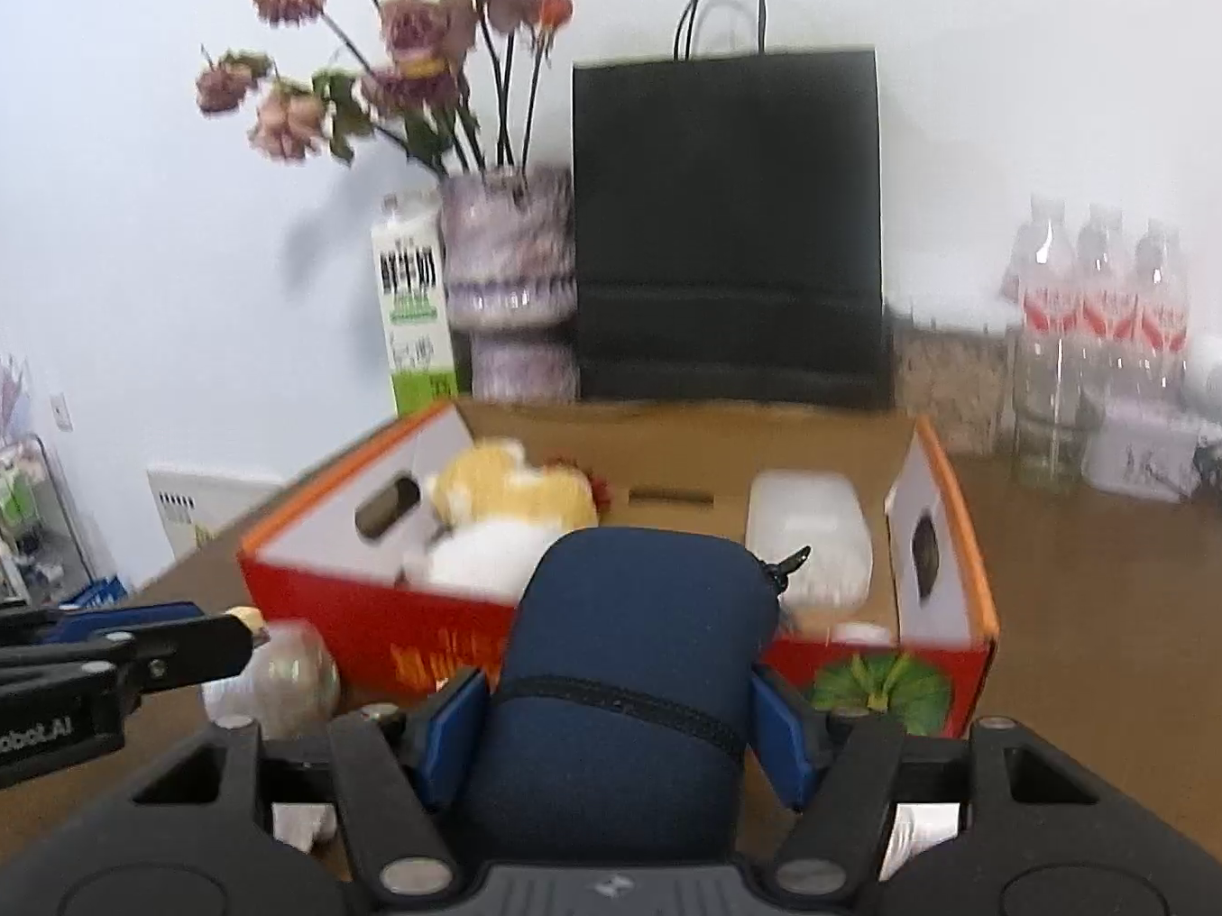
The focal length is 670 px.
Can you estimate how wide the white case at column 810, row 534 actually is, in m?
0.07 meters.

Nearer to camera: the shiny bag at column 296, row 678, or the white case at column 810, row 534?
The shiny bag.

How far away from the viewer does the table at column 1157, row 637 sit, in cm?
29 centimeters.

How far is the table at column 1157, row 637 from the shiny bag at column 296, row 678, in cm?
44 centimeters.

